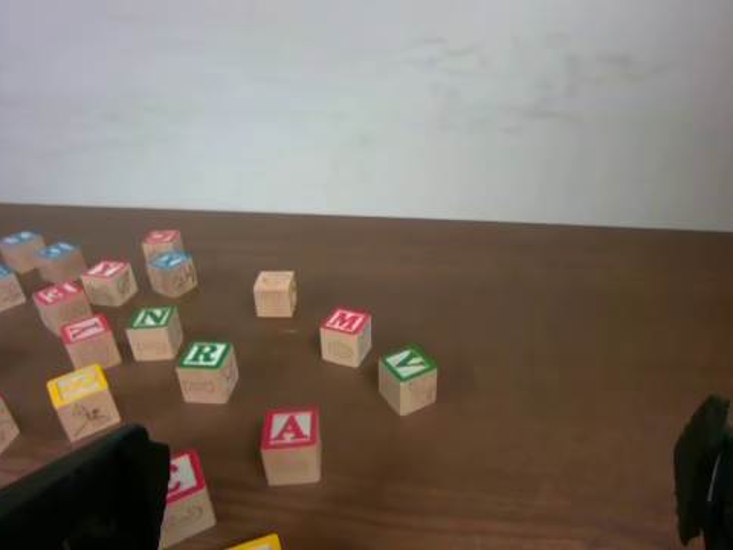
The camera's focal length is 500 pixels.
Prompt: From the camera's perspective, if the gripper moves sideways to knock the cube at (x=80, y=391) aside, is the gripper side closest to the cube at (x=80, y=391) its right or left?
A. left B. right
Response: A

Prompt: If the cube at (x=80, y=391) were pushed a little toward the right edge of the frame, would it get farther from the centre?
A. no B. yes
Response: A

